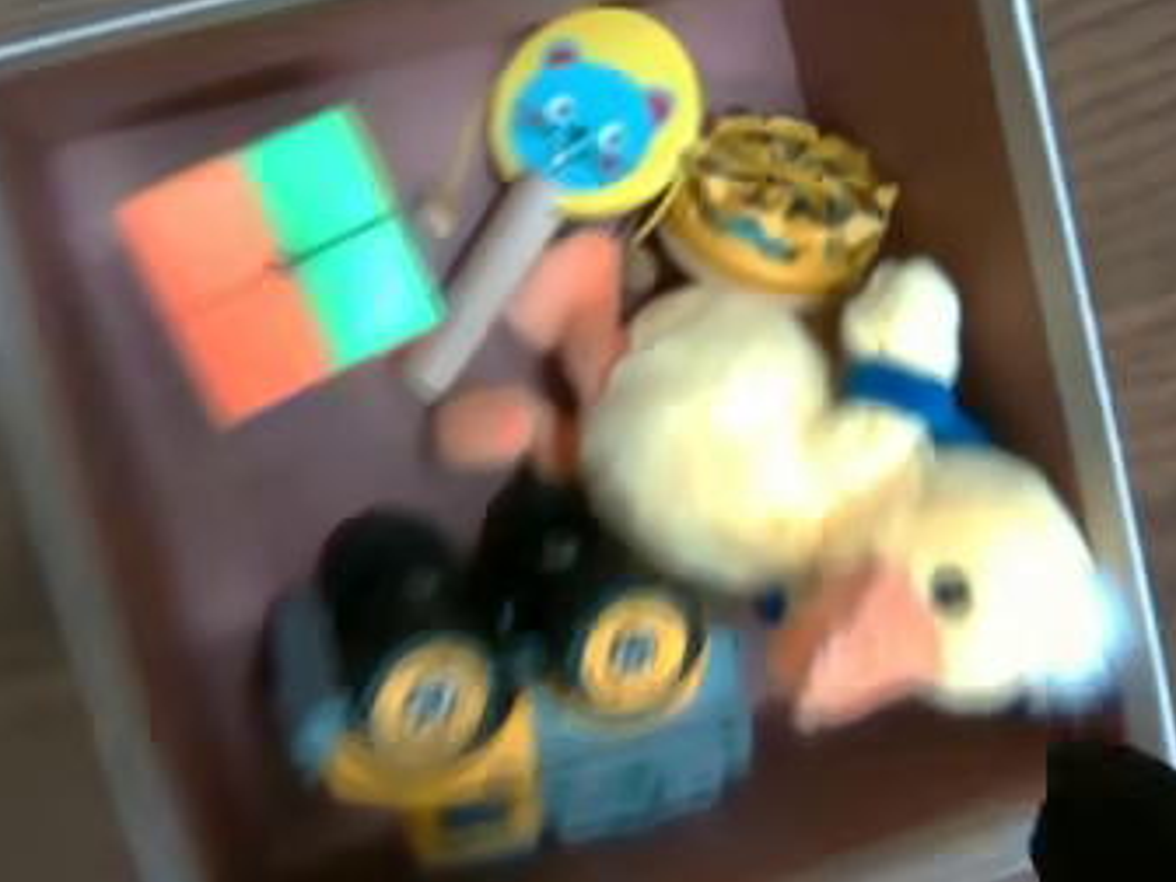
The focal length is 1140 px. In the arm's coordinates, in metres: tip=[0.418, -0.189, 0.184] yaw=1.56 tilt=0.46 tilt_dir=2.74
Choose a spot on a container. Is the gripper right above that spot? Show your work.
Container: pixel (26, 449)
Where the gripper would land: (343, 474)
Offset right in the picture ≈ -0.056 m
Offset up in the picture ≈ 0.016 m
Picture right, in the arm's axes = (cos(yaw), sin(yaw)) = (cos(1.56), sin(1.56)) = (0.011, 1.000)
Picture up, in the arm's axes = (-sin(yaw), cos(yaw)) = (-1.000, 0.011)
Move = offset right × picture right + offset up × picture up = -0.056 × (0.011, 1.000) + 0.016 × (-1.000, 0.011) = (-0.017, -0.056) m
Target = tip + move = (0.418, -0.189) + (-0.017, -0.056) = (0.401, -0.245) m
Length of the move = √((-0.017)² + (-0.056)²) = 0.059 m
Lined up (within 0.02 m)? 0.059 ≥ 0.02, so no
